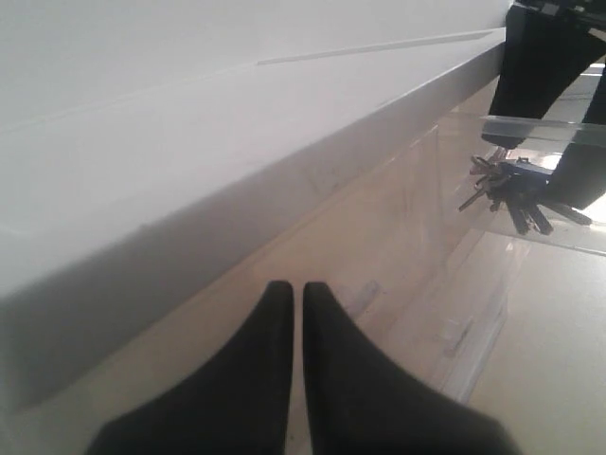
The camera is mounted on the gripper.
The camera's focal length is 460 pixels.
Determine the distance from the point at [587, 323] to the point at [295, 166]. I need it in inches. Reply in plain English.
It comes to 14.5 inches.
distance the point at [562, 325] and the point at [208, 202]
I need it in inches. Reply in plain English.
Close to 15.2 inches.
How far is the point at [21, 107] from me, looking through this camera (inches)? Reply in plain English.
Estimated at 11.2 inches.
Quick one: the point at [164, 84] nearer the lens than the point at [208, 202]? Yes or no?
no
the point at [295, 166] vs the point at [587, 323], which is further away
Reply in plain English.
That's the point at [587, 323].
